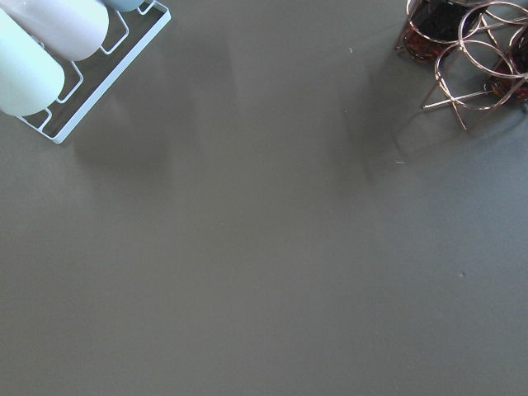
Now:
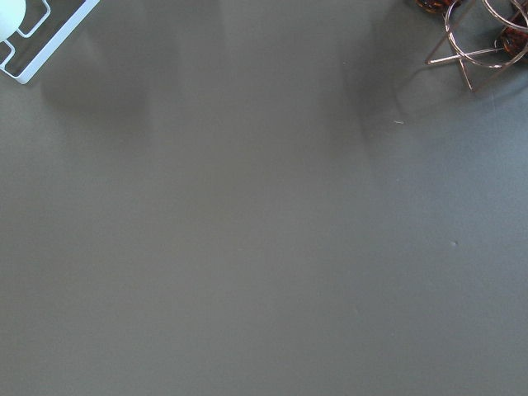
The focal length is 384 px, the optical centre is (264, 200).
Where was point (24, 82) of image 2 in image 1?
[59, 142]
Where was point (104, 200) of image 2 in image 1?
[130, 245]
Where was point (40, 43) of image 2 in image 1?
[73, 107]
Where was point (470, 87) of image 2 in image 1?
[464, 127]
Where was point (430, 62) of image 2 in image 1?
[424, 107]
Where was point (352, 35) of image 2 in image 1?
[352, 87]
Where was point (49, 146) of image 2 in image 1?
[81, 198]
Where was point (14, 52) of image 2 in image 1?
[51, 116]
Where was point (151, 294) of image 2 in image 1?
[175, 333]
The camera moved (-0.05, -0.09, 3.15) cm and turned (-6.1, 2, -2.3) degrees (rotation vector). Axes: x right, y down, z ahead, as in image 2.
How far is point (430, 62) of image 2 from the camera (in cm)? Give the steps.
In image 1: (424, 107)
Lens distortion: small
Corrected for the turn = (424, 107) rotated by (6.1, -2, 2.3) degrees = (418, 71)
Shift in x = 418 − 430 = -12 px
Pixels from centre = 418 − 264 = 154 px
Depth = (focal length × move right − pixels from centre × move ahead) / shift = (384 × (-0.05) − 154 × 3.15) / (-12) = (-19.2 − 485.1) / (-12) = -504.3 / (-12) = 42.0 cm
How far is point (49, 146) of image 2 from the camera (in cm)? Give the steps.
In image 1: (81, 198)
Lens distortion: small
Corrected for the turn = (81, 198) rotated by (6.1, -2, 2.3) degrees = (64, 149)
Shift in x = 64 − 49 = 15 px
Pixels from centre = 64 − 264 = -200 px
Depth = (focal length × move right − pixels from centre × move ahead) / shift = (384 × (-0.05) − (-200) × 3.15) / 15 = (-19.2 − (-630)) / 15 = 610.8 / 15 = 40.7 cm
